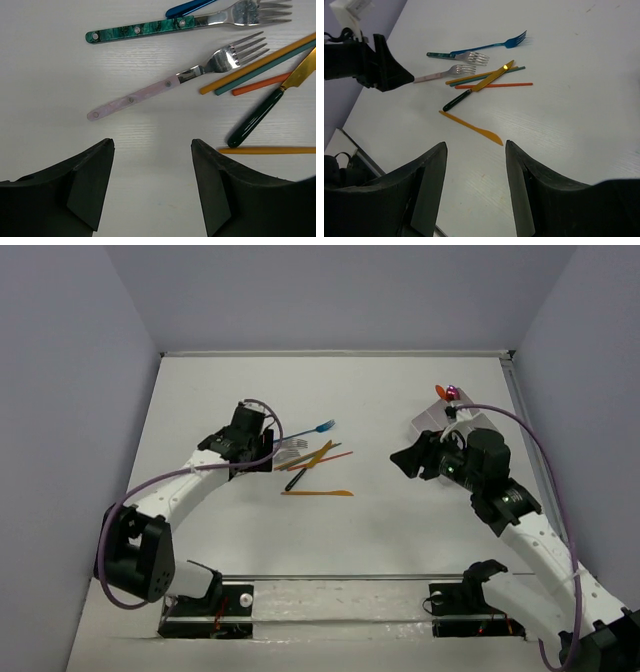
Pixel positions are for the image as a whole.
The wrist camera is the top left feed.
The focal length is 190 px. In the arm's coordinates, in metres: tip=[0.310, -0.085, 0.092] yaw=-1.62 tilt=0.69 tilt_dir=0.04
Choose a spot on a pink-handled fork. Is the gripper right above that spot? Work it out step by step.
Pink-handled fork: at (148, 91)
Going straight down, the gripper lands at: (159, 121)
Error right in the image ≈ -0.012 m
Error up in the image ≈ 0.034 m
Image right, in the arm's axes = (cos(yaw), sin(yaw)) = (cos(-1.62), sin(-1.62)) = (-0.049, -0.999)
Image up, in the arm's axes = (-sin(yaw), cos(yaw)) = (0.999, -0.049)
Move = error right * image right + error up * image up = -0.012 * (-0.049, -0.999) + 0.034 * (0.999, -0.049) = (0.035, 0.010) m
Target = tip + move = (0.310, -0.085) + (0.035, 0.010) = (0.345, -0.075) m
Distance to move = sqrt(0.035^2 + 0.010^2) = 0.036 m
Lined up (within 0.02 m)? 0.036 >= 0.02, so no
